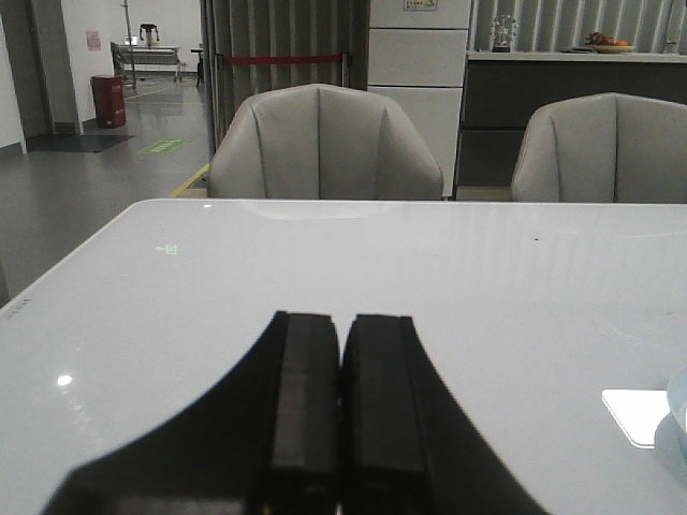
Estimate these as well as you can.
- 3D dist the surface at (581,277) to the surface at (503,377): 0.25 m.
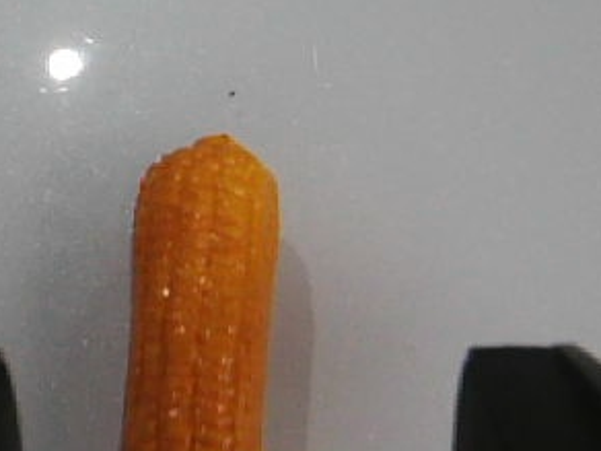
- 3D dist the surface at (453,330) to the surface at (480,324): 0.01 m.
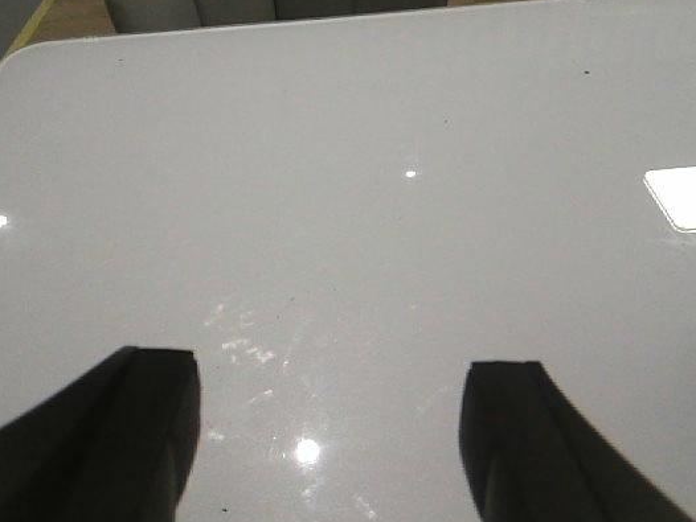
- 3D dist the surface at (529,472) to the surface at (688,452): 0.32 m.
